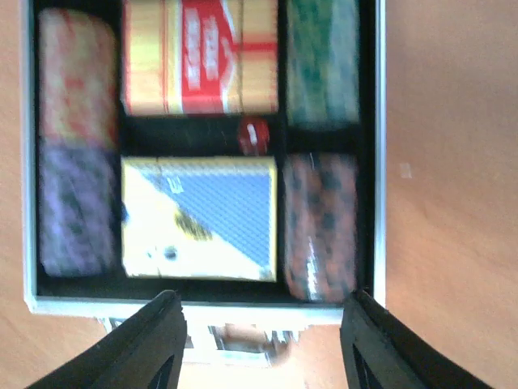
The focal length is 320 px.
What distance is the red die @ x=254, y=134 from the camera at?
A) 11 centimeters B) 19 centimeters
B
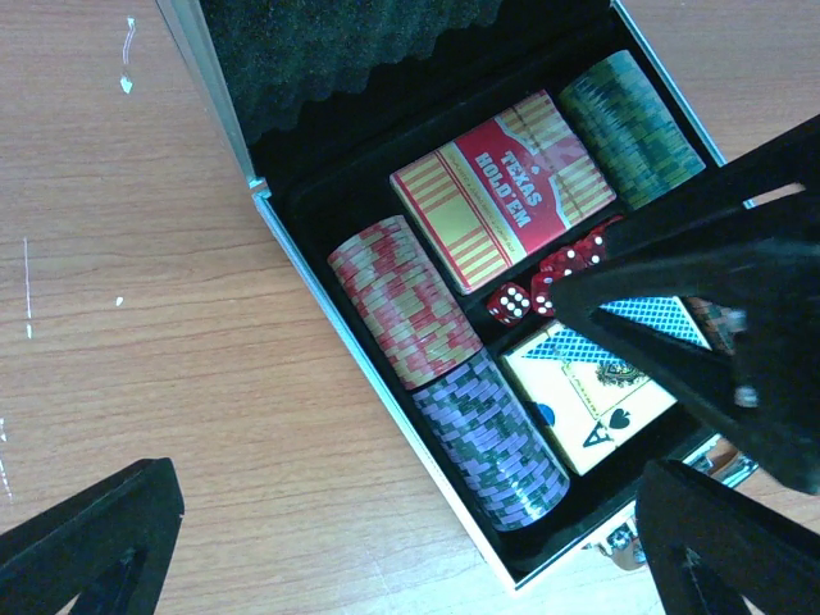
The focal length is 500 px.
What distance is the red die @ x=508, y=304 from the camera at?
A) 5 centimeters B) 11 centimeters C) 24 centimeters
C
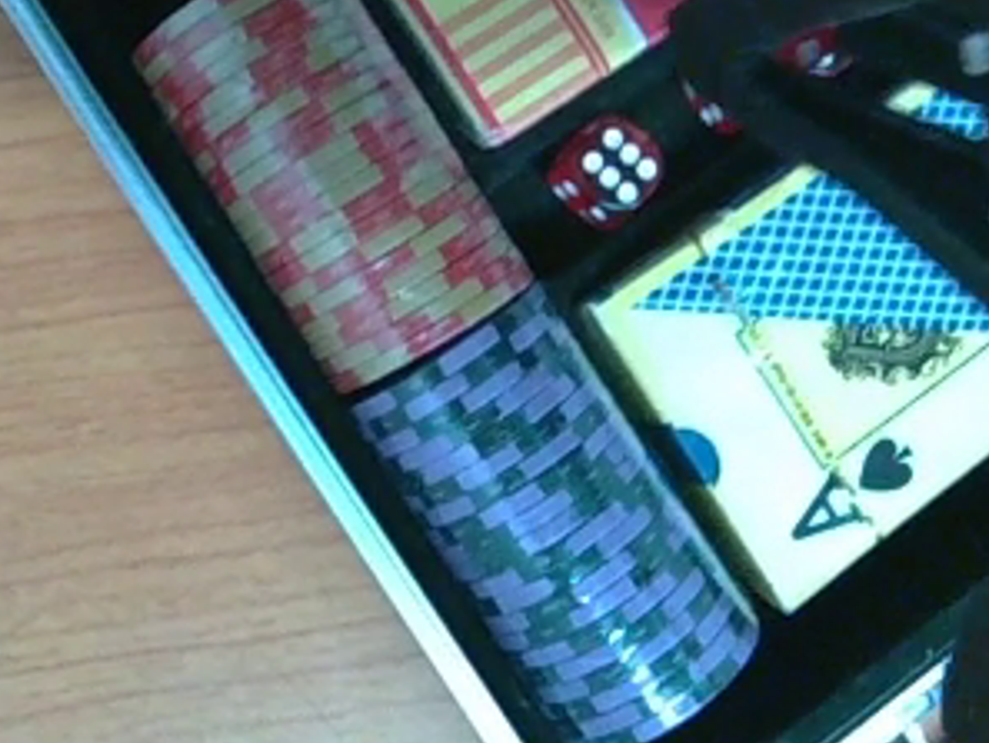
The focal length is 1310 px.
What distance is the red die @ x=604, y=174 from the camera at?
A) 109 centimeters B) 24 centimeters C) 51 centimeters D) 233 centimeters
B
